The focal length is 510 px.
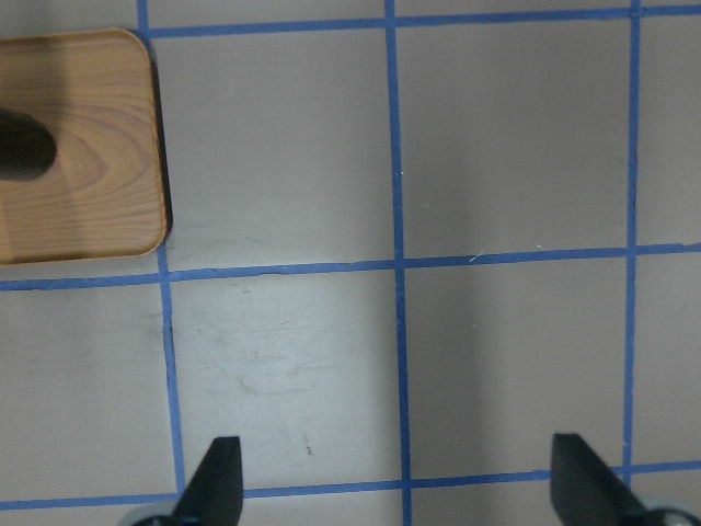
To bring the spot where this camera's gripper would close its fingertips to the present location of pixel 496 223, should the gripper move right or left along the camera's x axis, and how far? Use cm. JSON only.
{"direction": "right", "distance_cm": 13.5}

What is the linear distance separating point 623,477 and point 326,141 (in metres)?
0.48

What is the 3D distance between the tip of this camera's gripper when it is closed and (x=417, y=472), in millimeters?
426

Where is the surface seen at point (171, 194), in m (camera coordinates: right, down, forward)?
(-0.183, -0.071, 0.513)

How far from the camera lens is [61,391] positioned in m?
0.53

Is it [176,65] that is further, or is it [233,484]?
[176,65]

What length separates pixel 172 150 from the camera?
50.8 centimetres

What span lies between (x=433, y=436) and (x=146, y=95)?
456 millimetres

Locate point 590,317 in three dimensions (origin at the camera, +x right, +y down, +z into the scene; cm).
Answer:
(25.0, 5.5, 53.5)

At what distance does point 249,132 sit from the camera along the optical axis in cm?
50.8

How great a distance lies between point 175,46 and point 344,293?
29.6 cm

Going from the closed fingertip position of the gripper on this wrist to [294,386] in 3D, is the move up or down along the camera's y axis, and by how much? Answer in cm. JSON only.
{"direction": "down", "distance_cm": 7.0}

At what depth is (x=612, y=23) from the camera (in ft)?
1.66

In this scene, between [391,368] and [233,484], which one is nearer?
[233,484]

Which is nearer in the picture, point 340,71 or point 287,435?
point 340,71

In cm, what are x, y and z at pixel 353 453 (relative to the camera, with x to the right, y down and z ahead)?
(0.0, 20.1, 54.4)

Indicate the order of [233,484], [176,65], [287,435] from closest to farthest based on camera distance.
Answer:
1. [233,484]
2. [176,65]
3. [287,435]

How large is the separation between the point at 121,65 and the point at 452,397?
1.559 ft

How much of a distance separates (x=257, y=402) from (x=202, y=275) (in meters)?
0.15

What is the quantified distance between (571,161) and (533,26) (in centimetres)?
13.8

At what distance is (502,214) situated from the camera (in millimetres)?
522

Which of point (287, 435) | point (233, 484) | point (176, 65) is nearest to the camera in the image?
point (233, 484)

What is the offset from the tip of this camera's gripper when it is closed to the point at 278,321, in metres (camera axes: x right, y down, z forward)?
(-0.090, 0.001, 0.368)

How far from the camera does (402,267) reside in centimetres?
52.5

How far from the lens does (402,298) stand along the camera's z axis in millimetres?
529

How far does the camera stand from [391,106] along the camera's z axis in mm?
508

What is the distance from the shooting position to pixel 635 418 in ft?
1.79
